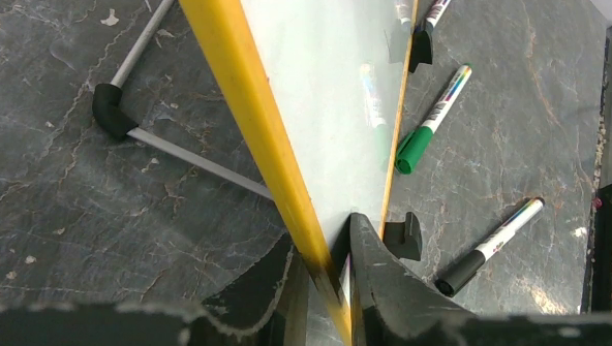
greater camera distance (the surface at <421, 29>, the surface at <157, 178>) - The surface at <421, 29>.
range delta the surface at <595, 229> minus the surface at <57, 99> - 19.1 cm.
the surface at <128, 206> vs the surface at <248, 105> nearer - The surface at <248, 105>.
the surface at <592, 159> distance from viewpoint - 42.5 cm.
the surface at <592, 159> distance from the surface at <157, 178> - 41.7 cm.
